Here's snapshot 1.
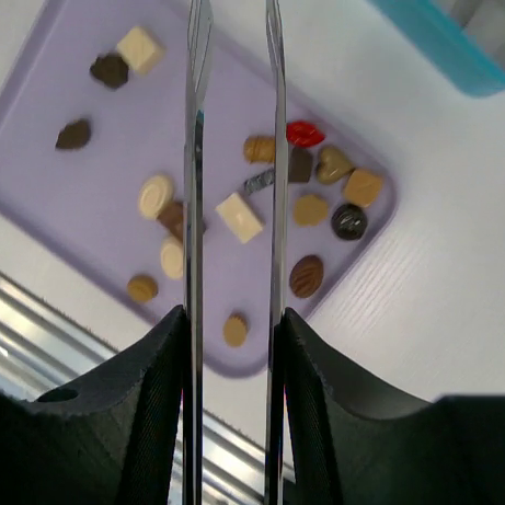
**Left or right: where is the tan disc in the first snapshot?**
left

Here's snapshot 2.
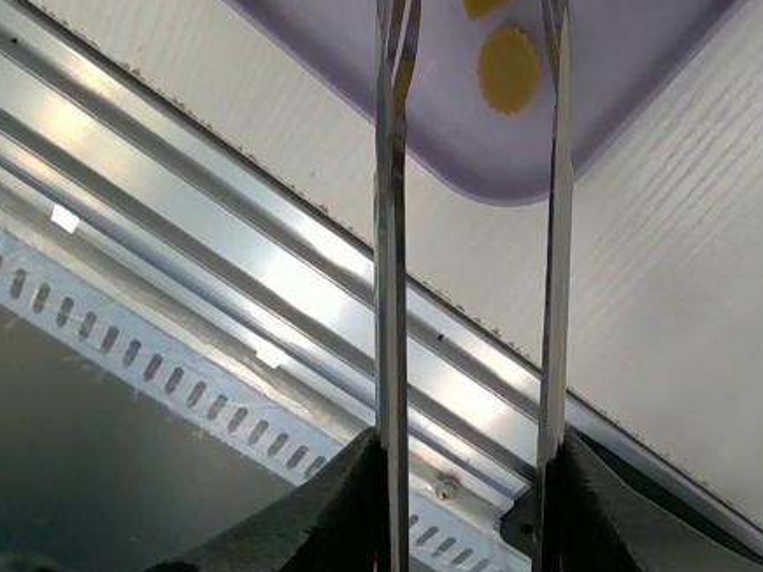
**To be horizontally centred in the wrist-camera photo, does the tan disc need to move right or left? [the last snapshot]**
left

